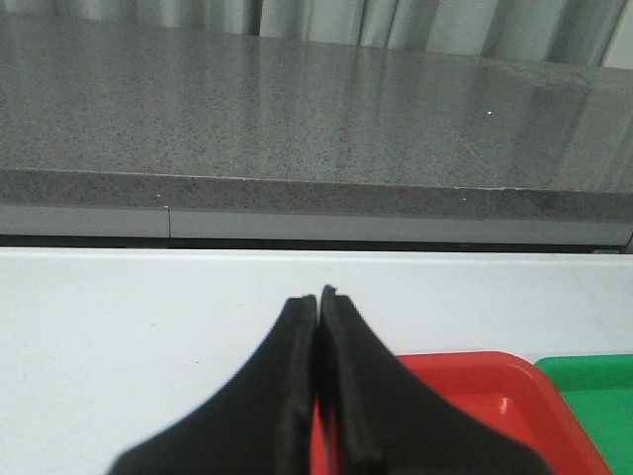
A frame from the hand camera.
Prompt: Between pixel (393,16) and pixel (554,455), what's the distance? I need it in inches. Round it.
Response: 34 inches.

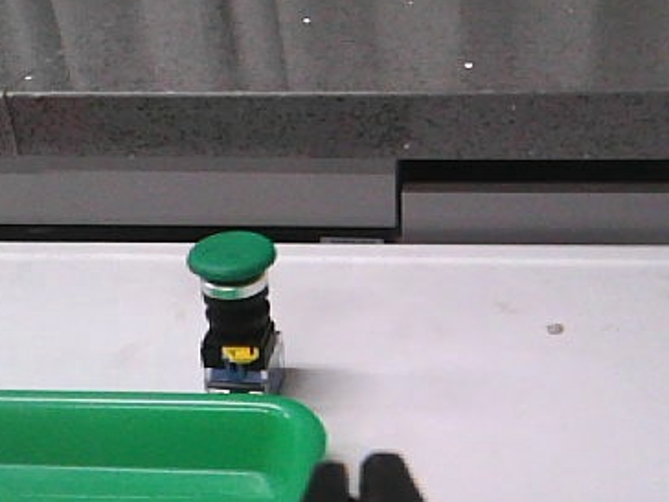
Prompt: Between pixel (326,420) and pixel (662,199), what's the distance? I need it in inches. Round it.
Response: 10 inches.

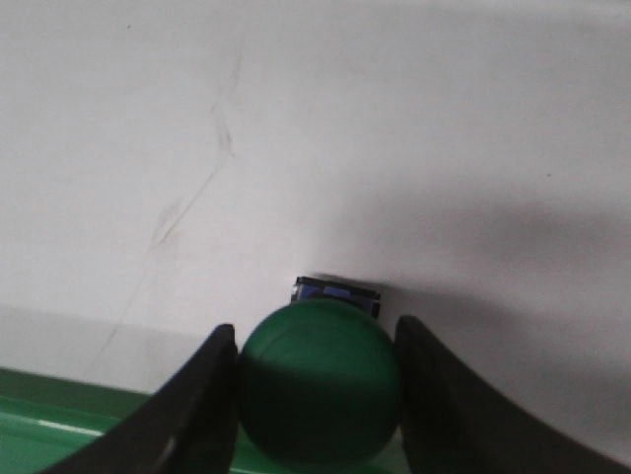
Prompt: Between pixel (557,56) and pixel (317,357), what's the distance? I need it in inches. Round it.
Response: 6 inches.

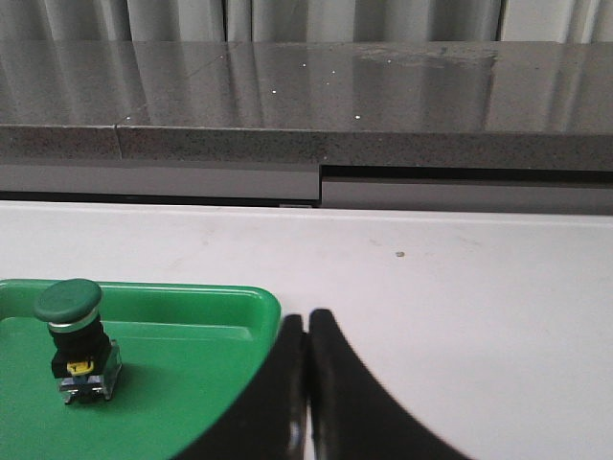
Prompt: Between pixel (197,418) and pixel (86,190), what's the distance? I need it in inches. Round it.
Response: 15 inches.

